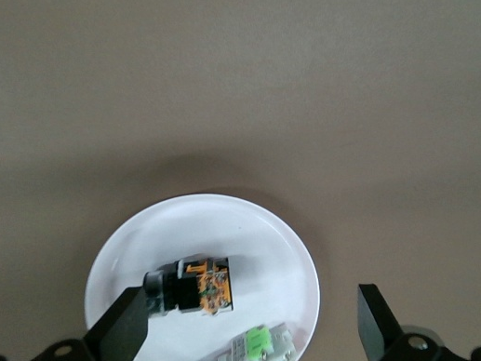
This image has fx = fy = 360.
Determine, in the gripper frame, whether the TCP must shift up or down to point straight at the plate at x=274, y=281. The gripper should go down.
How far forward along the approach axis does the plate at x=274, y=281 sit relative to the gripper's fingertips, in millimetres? Roughly 139 mm ahead of the tips.
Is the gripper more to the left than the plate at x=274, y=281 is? Yes
